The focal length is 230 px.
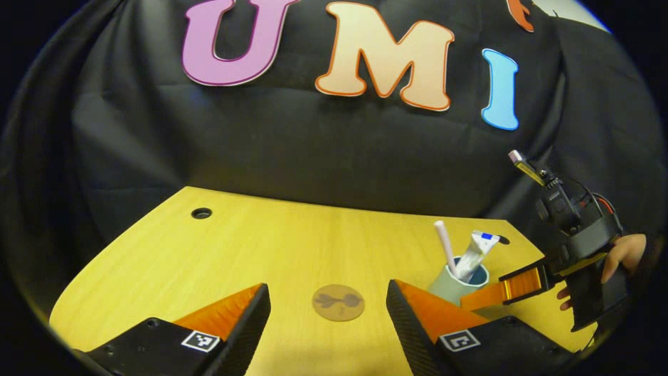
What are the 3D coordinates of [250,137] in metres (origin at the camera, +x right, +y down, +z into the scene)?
(-0.204, -0.139, 0.515)

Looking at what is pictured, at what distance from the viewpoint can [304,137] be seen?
52.8 centimetres

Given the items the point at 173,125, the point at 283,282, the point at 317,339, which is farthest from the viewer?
the point at 173,125

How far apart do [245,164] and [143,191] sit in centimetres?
36.2

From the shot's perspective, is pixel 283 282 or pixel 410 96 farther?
pixel 410 96

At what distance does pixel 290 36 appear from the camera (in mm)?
400

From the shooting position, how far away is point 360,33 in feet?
1.344

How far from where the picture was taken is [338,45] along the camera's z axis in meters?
0.422

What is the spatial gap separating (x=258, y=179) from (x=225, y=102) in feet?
0.801

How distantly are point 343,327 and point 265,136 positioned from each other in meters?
0.480

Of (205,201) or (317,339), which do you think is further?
(205,201)

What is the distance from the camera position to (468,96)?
19.22 inches

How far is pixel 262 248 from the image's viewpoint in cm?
42.2

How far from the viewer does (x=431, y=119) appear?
0.520 metres

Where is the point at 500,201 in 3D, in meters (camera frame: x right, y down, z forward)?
(0.598, 0.052, 0.658)

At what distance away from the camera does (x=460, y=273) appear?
0.950 feet

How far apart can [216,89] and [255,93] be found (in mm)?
100

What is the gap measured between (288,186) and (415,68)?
0.475 meters

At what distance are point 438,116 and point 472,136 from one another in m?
0.132

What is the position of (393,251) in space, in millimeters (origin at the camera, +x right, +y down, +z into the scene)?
(135, 161, 484)

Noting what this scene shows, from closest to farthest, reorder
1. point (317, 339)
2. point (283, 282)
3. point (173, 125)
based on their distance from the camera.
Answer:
point (317, 339)
point (283, 282)
point (173, 125)

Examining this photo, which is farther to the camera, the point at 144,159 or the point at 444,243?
the point at 144,159

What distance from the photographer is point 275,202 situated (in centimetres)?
60.6
